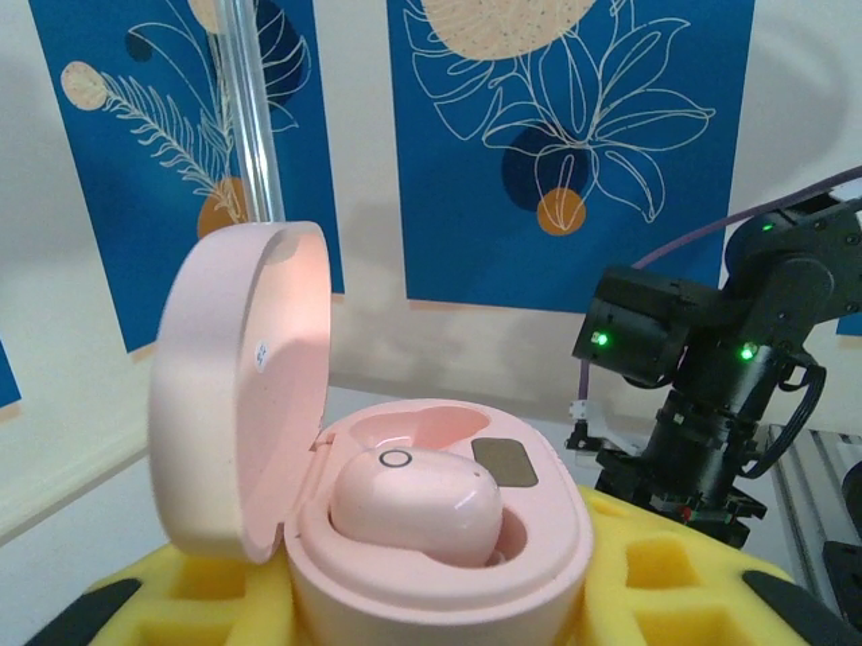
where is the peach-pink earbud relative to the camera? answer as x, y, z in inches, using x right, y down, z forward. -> [0.0, 0.8, 2.4]
